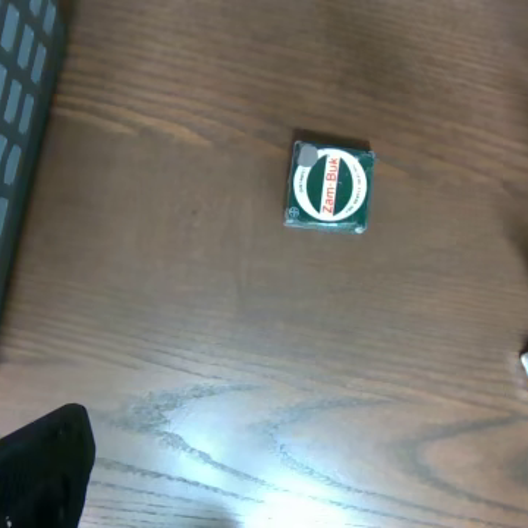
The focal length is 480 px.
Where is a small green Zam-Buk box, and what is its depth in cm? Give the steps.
Position in the image: (333, 169)
Edge pixels: (324, 229), (334, 147)
Size in the image = √((334 - 324)² + (229 - 147)²) = 83 px
True size ≈ 6.3 cm
Depth = focal length · true size / size in the image = 480 · 6.3 / 83 = 36.4 cm
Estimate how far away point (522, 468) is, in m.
0.386
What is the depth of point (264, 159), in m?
0.383
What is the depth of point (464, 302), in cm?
39.1
